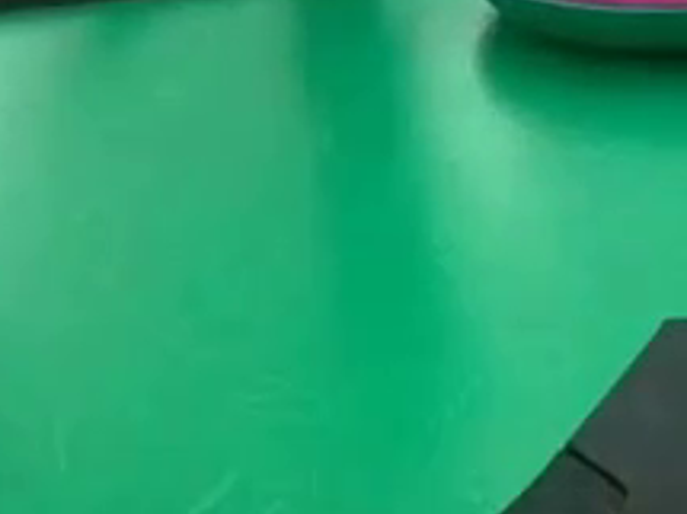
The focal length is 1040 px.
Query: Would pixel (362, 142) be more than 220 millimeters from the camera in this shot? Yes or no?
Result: Yes
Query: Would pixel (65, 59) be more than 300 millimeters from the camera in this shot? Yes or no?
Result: Yes
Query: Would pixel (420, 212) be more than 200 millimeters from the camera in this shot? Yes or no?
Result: Yes
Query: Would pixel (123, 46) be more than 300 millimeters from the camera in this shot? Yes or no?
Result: Yes
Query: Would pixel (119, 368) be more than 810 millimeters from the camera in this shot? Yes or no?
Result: No
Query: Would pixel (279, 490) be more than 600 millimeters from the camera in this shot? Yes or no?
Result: No
